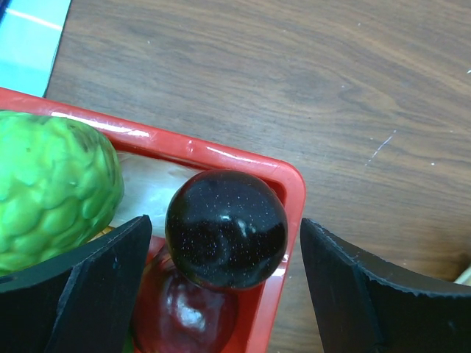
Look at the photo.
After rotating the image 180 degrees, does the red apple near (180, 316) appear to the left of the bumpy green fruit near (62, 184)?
yes
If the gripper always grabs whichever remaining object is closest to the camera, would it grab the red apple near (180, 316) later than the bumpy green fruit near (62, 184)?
yes
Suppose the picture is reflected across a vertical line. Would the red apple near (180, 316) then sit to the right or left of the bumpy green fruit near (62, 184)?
left
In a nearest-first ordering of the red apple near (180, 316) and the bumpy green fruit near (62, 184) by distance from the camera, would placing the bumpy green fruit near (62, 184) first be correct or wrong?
correct
